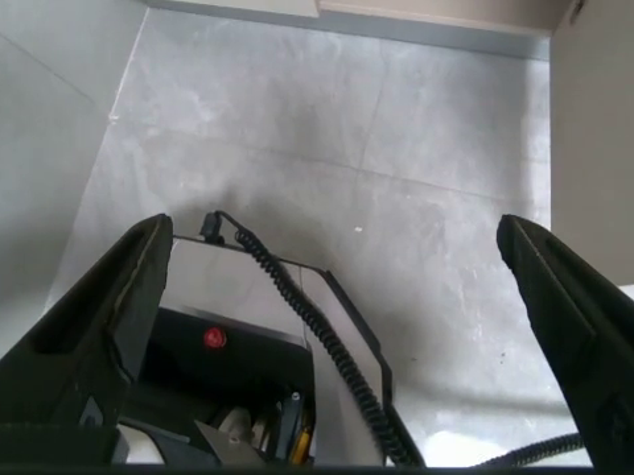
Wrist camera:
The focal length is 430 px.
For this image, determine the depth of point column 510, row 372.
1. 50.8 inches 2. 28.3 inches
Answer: 2.
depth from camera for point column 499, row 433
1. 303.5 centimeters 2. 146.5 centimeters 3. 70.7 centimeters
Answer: 3.
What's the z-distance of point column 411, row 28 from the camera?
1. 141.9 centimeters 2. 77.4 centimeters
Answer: 2.
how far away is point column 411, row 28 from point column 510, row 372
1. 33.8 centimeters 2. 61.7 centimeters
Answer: 2.
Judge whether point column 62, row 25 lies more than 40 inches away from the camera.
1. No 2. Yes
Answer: 1.
